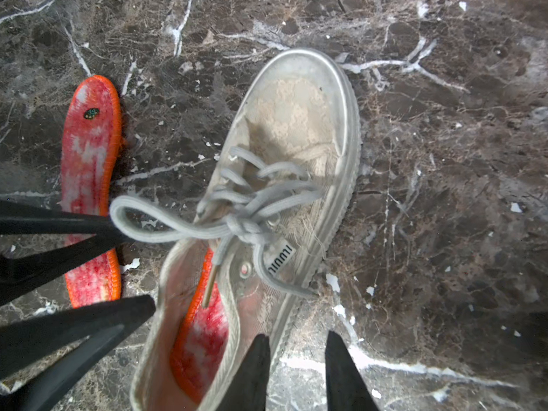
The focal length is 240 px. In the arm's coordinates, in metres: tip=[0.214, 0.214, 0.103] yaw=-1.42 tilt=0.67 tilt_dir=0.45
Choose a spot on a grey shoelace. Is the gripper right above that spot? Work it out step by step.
Grey shoelace: pixel (257, 205)
Going straight down, the gripper lands at: (323, 298)
Offset right in the image ≈ -0.023 m
Offset up in the image ≈ 0.055 m
Image right, in the arm's axes = (cos(yaw), sin(yaw)) = (cos(-1.42), sin(-1.42)) = (0.150, -0.989)
Image up, in the arm's axes = (-sin(yaw), cos(yaw)) = (0.989, 0.150)
Move = offset right × image right + offset up × image up = -0.023 × (0.150, -0.989) + 0.055 × (0.989, 0.150) = (0.051, 0.031) m
New position = tip + move = (0.214, 0.214) + (0.051, 0.031) = (0.265, 0.245) m
Length of the move = √(0.051² + 0.031²) = 0.060 m
Lined up (within 0.02 m)? 0.060 ≥ 0.02, so no
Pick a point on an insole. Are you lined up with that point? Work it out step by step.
Insole: pixel (91, 135)
Going straight down, the gripper lands at: (323, 298)
Offset right in the image ≈ -0.229 m
Offset up in the image ≈ 0.139 m
Image right, in the arm's axes = (cos(yaw), sin(yaw)) = (cos(-1.42), sin(-1.42)) = (0.150, -0.989)
Image up, in the arm's axes = (-sin(yaw), cos(yaw)) = (0.989, 0.150)
Move = offset right × image right + offset up × image up = -0.229 × (0.150, -0.989) + 0.139 × (0.989, 0.150) = (0.103, 0.247) m
New position = tip + move = (0.214, 0.214) + (0.103, 0.247) = (0.317, 0.461) m
Length of the move = √(0.103² + 0.247²) = 0.268 m
Lined up (within 0.02 m)? 0.268 ≥ 0.02, so no
